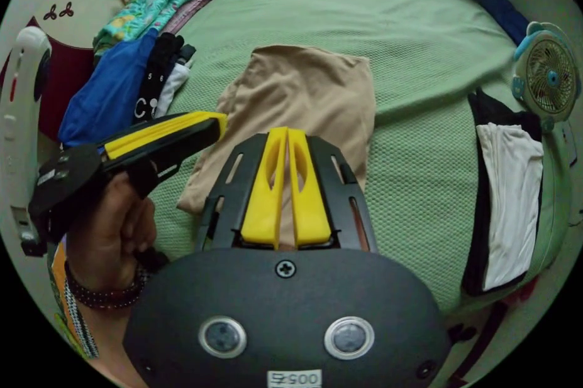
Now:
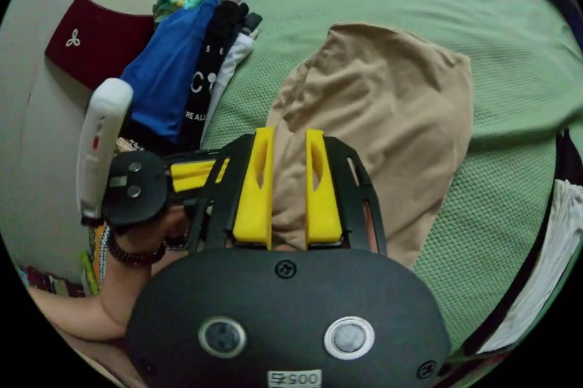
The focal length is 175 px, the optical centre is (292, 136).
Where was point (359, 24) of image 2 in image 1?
[275, 46]
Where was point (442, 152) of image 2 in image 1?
[352, 128]
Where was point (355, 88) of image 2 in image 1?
[275, 94]
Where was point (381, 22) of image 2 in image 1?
[295, 43]
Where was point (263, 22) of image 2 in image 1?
[196, 53]
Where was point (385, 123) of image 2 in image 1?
[303, 116]
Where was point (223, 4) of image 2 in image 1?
[163, 36]
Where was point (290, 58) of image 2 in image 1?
[221, 81]
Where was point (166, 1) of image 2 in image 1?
[107, 34]
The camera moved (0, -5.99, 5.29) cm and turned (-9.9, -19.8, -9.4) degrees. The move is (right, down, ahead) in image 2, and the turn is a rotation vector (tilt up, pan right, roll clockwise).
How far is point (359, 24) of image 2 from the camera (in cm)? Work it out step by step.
Match in image 1: (275, 46)
Lens distortion: too large to triangulate
Depth by eye ≈ 26.2 cm
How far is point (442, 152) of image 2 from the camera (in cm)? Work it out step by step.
Match in image 1: (352, 128)
Lens distortion: too large to triangulate
Depth by eye ≈ 19.6 cm
